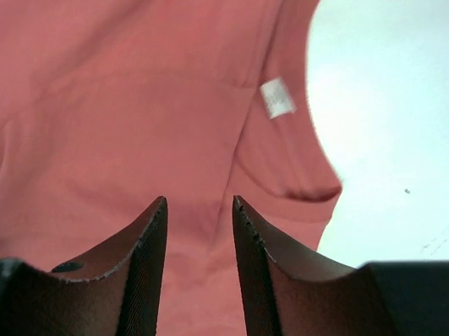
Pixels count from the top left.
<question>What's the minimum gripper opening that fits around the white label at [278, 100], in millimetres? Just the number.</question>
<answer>18</answer>
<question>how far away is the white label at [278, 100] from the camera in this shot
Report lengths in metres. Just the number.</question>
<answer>0.240</answer>
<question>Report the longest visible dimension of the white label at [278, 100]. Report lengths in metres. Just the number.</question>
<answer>0.026</answer>
